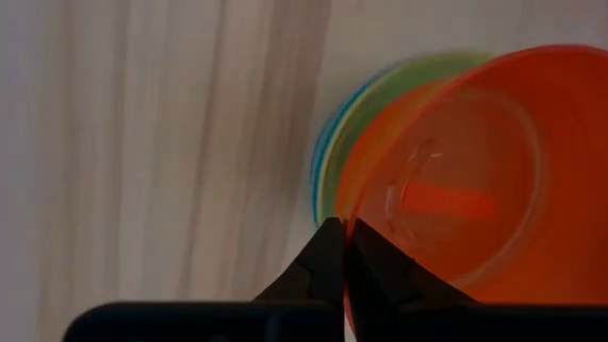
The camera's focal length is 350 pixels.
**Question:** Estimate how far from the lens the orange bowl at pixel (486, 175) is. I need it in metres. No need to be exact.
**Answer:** Approx. 0.14 m

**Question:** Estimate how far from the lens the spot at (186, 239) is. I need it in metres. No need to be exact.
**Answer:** Approx. 0.18 m

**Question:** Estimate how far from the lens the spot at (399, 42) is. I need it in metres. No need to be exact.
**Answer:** Approx. 0.17 m

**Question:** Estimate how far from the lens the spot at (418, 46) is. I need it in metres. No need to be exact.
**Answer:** Approx. 0.17 m

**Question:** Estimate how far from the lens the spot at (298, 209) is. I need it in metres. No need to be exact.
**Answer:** Approx. 0.19 m

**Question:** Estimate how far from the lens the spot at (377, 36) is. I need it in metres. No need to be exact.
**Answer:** Approx. 0.17 m

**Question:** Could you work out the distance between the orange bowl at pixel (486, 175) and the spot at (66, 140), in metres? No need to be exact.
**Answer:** Approx. 0.18 m

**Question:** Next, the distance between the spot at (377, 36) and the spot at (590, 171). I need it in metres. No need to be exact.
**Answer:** Approx. 0.11 m

